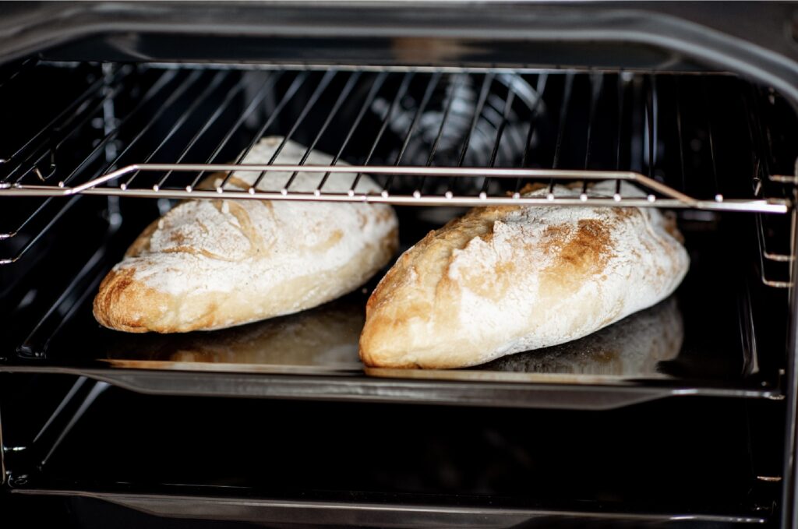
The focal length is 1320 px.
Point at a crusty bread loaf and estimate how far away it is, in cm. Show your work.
Position in the image: (520, 282)
Edge pixels: (365, 325), (678, 236)
Size in pixels = √((678 − 365)² + (325 − 236)²) = 325 px
Actual size ≈ 19.9 cm
Depth = focal length × actual size / size in pixels = 1320 × 19.9 / 325 = 80.8 cm
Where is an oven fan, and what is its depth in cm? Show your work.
Position in the image: (462, 129)
Edge pixels: (387, 156), (543, 105)
Size in pixels = √((543 − 387)² + (156 − 105)²) = 164 px
Actual size ≈ 12.8 cm
Depth = focal length × actual size / size in pixels = 1320 × 12.8 / 164 = 103.0 cm
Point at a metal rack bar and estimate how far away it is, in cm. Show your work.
Position in the image: (402, 169)
Edge pixels: (0, 192), (788, 202)
Size in pixels = √((788 − 0)² + (202 − 192)²) = 788 px
Actual size ≈ 44.2 cm
Depth = focal length × actual size / size in pixels = 1320 × 44.2 / 788 = 74.0 cm
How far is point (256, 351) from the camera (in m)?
0.83
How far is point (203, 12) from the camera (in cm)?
69.5
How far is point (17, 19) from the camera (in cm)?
70.4
